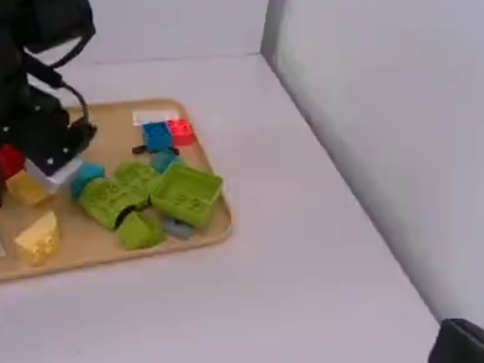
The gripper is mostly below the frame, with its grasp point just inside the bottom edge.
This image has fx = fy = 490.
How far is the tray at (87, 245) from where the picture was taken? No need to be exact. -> It's about 51 cm away.
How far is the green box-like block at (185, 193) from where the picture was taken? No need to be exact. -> It's about 54 cm away.
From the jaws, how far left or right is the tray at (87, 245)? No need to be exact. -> Approximately 12 cm to the left.
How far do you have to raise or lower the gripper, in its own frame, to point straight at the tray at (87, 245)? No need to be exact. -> The gripper's vertical error to the tray at (87, 245), expressed in its own frame, is 22 cm down.
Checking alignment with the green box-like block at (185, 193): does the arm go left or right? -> Looks like left.
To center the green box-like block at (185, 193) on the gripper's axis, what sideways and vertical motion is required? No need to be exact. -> You'd move 2 cm to the left and 19 cm down.
